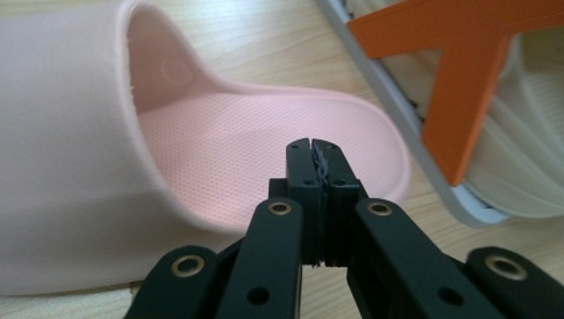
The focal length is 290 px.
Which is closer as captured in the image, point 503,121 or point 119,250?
point 119,250

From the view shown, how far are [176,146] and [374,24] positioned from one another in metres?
0.16

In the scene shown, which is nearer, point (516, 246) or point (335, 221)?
point (335, 221)

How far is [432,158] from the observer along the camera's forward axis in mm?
188

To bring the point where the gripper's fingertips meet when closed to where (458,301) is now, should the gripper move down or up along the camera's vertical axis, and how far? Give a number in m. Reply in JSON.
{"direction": "down", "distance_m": 0.016}

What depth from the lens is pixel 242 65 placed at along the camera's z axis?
0.652 ft

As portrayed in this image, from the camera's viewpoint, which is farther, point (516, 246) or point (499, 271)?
point (516, 246)

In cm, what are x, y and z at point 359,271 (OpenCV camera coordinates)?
(2.1, 3.0, 7.6)

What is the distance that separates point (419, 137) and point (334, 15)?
122 millimetres

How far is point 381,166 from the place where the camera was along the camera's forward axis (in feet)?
0.52

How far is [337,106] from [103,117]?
0.12 m

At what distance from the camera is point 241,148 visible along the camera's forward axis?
143 mm

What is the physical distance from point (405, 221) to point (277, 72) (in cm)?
15.9

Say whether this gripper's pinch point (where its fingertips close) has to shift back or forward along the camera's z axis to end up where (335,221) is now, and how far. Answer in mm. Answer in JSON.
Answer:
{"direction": "back", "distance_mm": 31}

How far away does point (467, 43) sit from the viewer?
0.489 feet

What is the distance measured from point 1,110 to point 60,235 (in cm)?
4.3

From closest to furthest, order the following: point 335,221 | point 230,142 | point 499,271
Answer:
1. point 499,271
2. point 335,221
3. point 230,142

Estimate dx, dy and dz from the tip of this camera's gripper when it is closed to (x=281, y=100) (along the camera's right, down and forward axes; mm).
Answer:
(-10, -40, 46)

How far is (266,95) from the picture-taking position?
15.7 centimetres

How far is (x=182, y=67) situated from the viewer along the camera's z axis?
133 mm

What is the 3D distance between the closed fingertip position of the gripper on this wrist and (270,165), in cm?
3.2

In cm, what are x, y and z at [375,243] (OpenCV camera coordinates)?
(2.0, 1.8, 6.2)

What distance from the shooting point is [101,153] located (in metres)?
0.09

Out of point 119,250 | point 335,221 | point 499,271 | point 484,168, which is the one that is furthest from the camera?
point 484,168

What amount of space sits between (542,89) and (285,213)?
16.4 centimetres

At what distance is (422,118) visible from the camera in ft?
0.65

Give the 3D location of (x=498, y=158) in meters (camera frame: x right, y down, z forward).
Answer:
(0.123, 0.000, 0.163)
